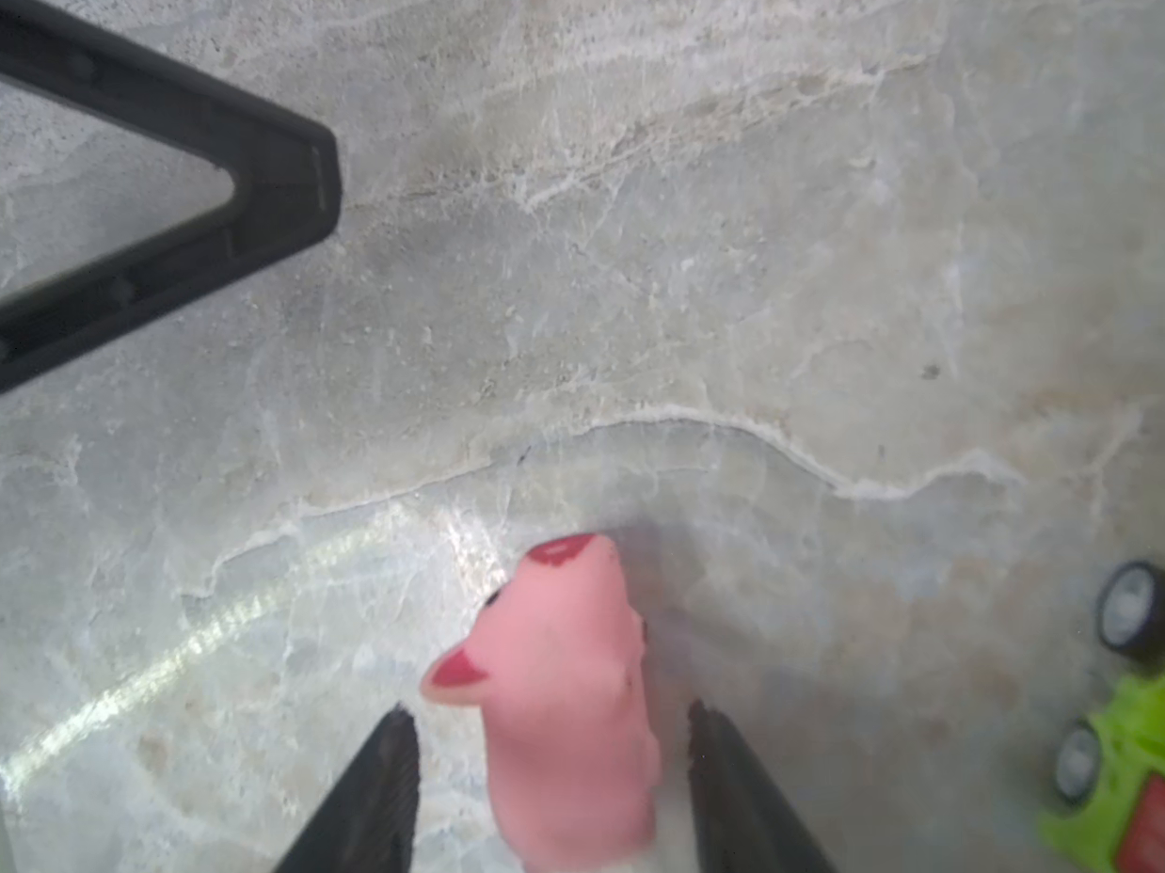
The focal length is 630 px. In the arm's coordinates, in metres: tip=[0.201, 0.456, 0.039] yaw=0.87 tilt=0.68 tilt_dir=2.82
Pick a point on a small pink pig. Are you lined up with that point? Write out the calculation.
Small pink pig: pixel (565, 703)
Where the gripper would land, going straight down: (545, 747)
Offset right in the picture: about 0.005 m
Offset up in the picture: about 0.008 m
Picture right, in the arm's axes = (cos(yaw), sin(yaw)) = (cos(0.87), sin(0.87)) = (0.645, 0.764)
Picture up, in the arm's axes = (-sin(yaw), cos(yaw)) = (-0.764, 0.645)
Move = offset right * picture right + offset up * picture up = 0.005 * (0.645, 0.764) + 0.008 * (-0.764, 0.645) = (-0.003, 0.009) m
New position = tip + move = (0.201, 0.456) + (-0.003, 0.009) = (0.198, 0.465) m
Distance to move = sqrt((-0.003)^2 + 0.009^2) = 0.009 m
Lined up (within 0.02 m)? 0.009 < 0.02, so yes
